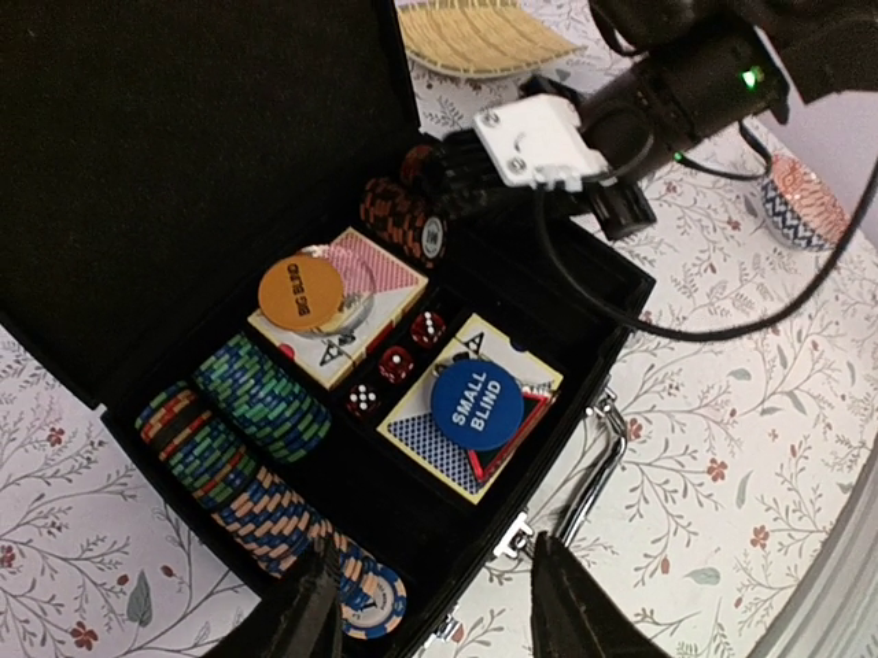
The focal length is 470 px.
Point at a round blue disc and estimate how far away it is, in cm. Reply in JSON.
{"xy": [476, 405], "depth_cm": 23.4}
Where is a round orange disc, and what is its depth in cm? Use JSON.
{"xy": [303, 288], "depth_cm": 25.4}
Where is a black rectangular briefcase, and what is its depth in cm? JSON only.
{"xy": [190, 140], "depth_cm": 20.8}
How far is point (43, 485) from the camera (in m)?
0.210
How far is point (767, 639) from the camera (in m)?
0.213
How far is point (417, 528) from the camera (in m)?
0.223
